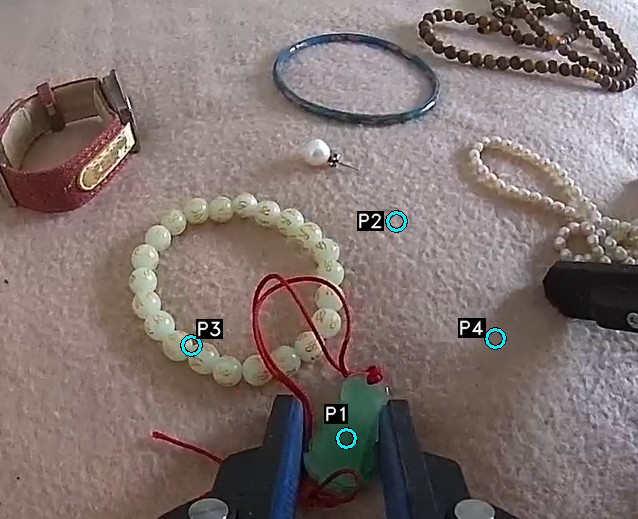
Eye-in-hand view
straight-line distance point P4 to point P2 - 1.9 in
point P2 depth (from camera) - 6.2 in
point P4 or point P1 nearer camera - point P1
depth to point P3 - 5.0 in
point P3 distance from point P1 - 1.8 in
